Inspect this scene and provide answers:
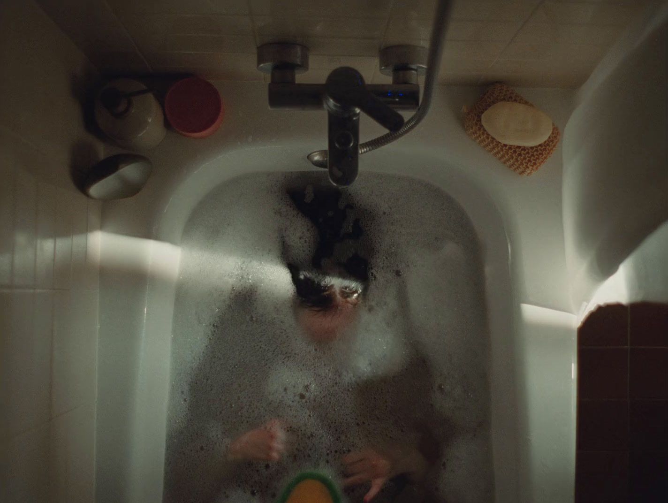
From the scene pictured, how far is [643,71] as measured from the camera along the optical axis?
0.74 metres

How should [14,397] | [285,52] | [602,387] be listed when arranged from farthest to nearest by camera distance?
[602,387]
[285,52]
[14,397]

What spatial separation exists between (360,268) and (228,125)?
17.0 inches

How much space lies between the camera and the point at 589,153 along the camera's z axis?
2.85ft

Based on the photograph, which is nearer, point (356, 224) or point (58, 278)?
point (58, 278)

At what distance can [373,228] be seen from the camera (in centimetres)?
111

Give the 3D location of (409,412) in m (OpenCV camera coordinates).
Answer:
(0.17, 0.36, 1.08)

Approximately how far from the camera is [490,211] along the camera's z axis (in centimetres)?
101

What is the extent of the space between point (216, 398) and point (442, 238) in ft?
2.04

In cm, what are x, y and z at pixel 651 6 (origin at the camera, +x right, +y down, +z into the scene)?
(51, -39, 76)

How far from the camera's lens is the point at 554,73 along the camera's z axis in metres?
0.95

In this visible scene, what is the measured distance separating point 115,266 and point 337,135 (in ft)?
1.66

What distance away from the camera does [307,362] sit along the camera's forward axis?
1081 mm

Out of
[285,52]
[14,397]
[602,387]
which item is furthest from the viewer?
[602,387]

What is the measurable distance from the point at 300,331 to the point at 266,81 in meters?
0.55

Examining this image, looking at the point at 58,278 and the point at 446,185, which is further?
the point at 446,185

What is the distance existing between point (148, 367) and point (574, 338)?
0.83 meters

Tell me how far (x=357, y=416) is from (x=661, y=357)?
2.21 feet

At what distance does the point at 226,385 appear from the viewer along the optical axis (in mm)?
1050

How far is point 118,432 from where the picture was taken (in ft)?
2.86

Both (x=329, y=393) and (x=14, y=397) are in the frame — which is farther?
(x=329, y=393)

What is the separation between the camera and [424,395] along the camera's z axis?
42.4 inches

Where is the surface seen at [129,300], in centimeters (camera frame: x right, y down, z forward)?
(-39, 9, 90)
